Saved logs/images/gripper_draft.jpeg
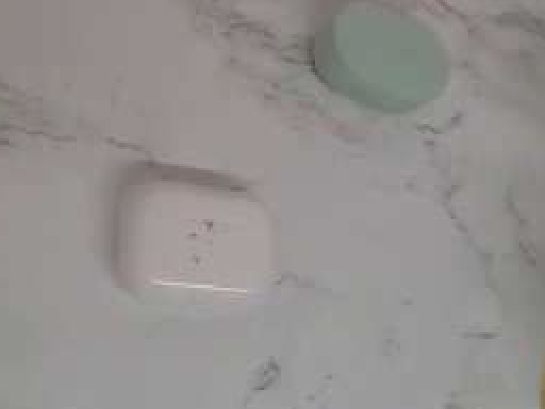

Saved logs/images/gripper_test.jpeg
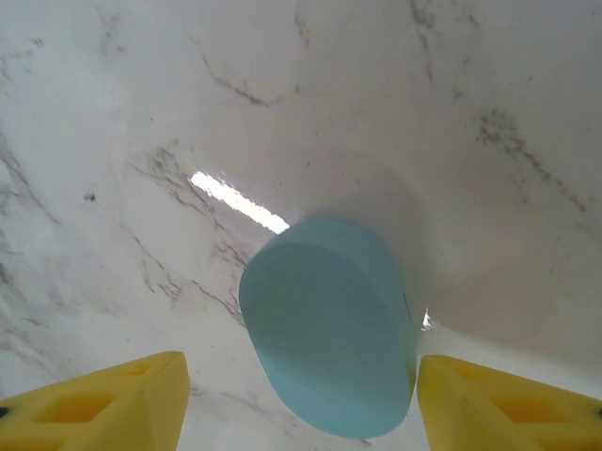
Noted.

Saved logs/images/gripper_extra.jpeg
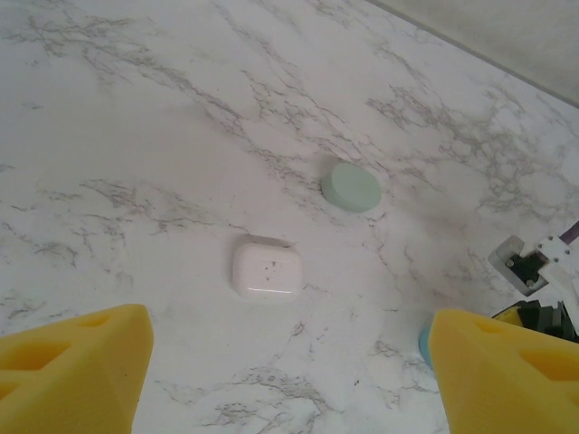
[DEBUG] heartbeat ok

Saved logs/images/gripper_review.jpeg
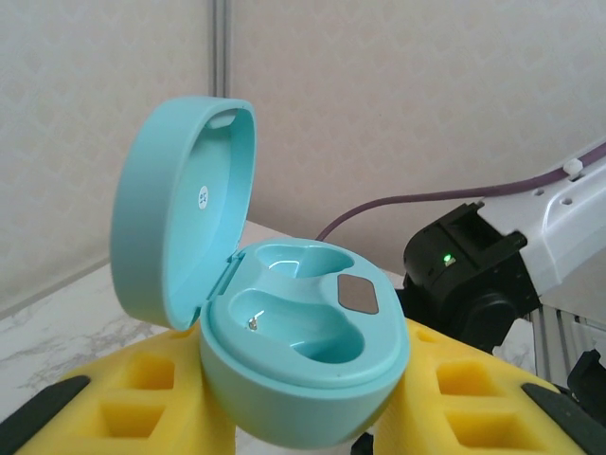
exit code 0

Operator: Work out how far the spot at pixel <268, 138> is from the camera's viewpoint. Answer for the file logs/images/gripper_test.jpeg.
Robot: 10.4 centimetres.
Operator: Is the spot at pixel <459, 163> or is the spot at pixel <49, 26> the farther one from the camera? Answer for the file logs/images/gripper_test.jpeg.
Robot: The spot at pixel <49, 26>.
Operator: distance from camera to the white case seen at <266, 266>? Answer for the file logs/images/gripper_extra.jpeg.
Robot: 28.0 centimetres.
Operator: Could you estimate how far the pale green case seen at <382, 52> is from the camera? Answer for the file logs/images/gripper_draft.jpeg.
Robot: 35.3 centimetres.
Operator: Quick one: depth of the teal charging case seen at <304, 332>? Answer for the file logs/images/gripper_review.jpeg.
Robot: 8.0 centimetres.
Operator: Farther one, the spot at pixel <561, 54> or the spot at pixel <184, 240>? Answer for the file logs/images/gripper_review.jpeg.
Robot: The spot at pixel <561, 54>.
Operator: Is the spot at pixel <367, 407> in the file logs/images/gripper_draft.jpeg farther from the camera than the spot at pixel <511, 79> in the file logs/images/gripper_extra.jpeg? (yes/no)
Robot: No.
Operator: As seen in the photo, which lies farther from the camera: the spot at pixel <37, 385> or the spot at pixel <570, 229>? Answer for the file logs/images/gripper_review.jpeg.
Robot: The spot at pixel <37, 385>.
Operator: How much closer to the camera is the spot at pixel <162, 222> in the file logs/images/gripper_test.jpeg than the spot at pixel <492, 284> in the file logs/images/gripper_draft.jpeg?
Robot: 25.2 centimetres.
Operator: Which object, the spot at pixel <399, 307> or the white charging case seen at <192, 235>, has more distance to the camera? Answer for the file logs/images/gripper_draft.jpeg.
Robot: The spot at pixel <399, 307>.
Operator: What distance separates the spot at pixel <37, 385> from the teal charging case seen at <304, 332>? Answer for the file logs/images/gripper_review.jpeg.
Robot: 50.9 centimetres.
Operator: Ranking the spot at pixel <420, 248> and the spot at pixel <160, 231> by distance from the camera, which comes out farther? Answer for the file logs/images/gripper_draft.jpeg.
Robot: The spot at pixel <420, 248>.
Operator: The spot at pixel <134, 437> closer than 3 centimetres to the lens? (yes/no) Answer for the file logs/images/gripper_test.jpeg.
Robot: No.
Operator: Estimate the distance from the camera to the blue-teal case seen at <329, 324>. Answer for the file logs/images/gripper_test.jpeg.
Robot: 7.9 centimetres.
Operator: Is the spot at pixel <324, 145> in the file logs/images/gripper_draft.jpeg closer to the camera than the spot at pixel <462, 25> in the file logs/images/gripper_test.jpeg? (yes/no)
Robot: No.
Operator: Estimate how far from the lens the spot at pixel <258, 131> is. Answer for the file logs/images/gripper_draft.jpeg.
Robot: 34.3 centimetres.
